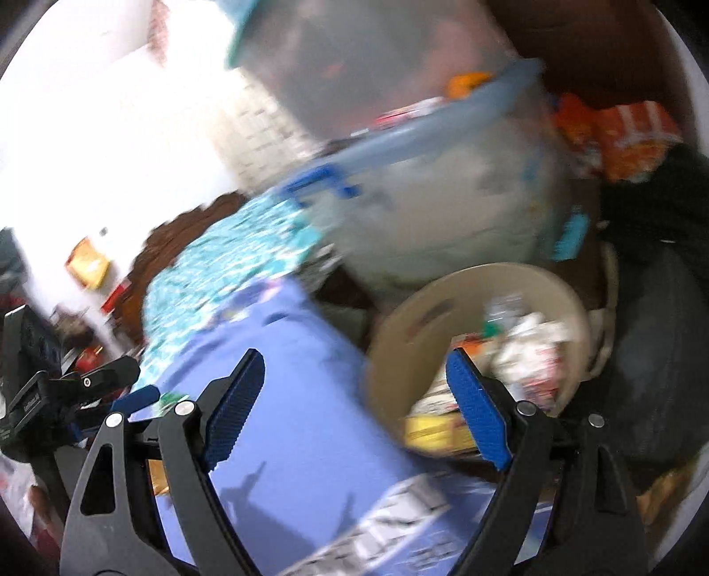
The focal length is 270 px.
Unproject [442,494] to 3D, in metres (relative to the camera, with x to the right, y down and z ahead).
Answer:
(0.061, 0.143, 0.139)

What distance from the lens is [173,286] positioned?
5.727ft

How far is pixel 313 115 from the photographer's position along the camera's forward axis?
39.0 centimetres

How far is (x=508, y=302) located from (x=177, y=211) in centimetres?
259.2

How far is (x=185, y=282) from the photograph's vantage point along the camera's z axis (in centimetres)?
174.3

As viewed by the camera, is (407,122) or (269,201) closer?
(407,122)

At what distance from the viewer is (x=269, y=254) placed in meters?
0.86

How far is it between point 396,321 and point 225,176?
2552 millimetres

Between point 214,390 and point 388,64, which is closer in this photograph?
point 214,390

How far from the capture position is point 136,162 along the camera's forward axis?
67.47 inches

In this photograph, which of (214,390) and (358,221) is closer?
(214,390)

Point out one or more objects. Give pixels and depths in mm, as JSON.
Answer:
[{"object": "yellow box", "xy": [437, 432], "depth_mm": 169}, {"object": "round beige bin", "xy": [399, 337], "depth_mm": 320}]

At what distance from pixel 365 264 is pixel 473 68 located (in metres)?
0.38

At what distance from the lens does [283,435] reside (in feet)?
0.79

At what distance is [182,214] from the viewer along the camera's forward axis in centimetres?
204.5

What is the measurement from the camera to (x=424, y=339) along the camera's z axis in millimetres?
335

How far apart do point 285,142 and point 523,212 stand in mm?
1539

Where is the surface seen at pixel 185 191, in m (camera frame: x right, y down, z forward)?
(-1.542, -0.864, 2.055)
